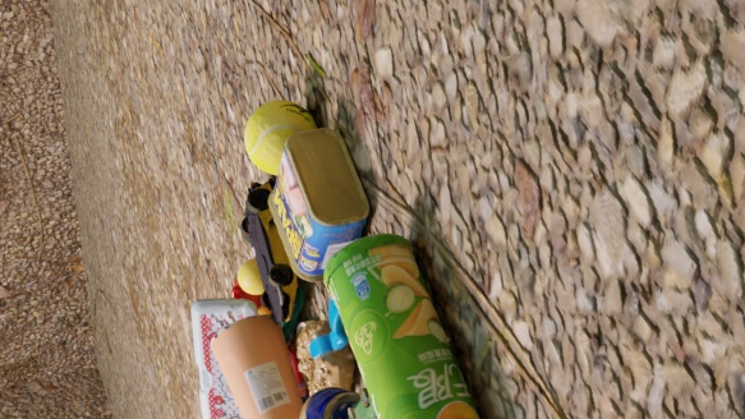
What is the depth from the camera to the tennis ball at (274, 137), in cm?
103.3
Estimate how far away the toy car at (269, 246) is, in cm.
120.1
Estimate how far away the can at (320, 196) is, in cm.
98.7
